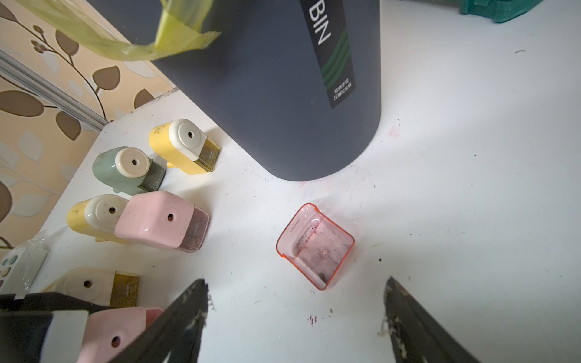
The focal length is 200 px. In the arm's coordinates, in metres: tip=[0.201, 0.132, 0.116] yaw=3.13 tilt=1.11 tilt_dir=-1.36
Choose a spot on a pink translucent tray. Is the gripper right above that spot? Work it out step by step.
Pink translucent tray: at (315, 246)
Going straight down, the gripper lands at: (348, 310)
Gap right in the image ≈ -0.026 m
Gap up in the image ≈ 0.053 m
Image right, in the arm's axes = (cos(yaw), sin(yaw)) = (cos(3.13), sin(3.13)) = (-1.000, 0.012)
Image up, in the arm's axes = (-sin(yaw), cos(yaw)) = (-0.012, -1.000)
Move = gap right × image right + gap up × image up = -0.026 × (-1.000, 0.012) + 0.053 × (-0.012, -1.000) = (0.025, -0.053) m
Goal = tip + move = (0.201, 0.132) + (0.025, -0.053) = (0.226, 0.079) m
Distance to move = √(0.025² + (-0.053)²) = 0.059 m
Lined up (within 0.02 m)? 0.059 ≥ 0.02, so no
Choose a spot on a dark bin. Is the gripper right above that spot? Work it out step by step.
Dark bin: at (267, 94)
Going straight down, the gripper lands at: (348, 310)
Gap right in the image ≈ -0.013 m
Gap up in the image ≈ 0.118 m
Image right, in the arm's axes = (cos(yaw), sin(yaw)) = (cos(3.13), sin(3.13)) = (-1.000, 0.012)
Image up, in the arm's axes = (-sin(yaw), cos(yaw)) = (-0.012, -1.000)
Move = gap right × image right + gap up × image up = -0.013 × (-1.000, 0.012) + 0.118 × (-0.012, -1.000) = (0.012, -0.118) m
Goal = tip + move = (0.201, 0.132) + (0.012, -0.118) = (0.213, 0.014) m
Distance to move = √(0.012² + (-0.118)²) = 0.119 m
Lined up (within 0.02 m)? 0.119 ≥ 0.02, so no
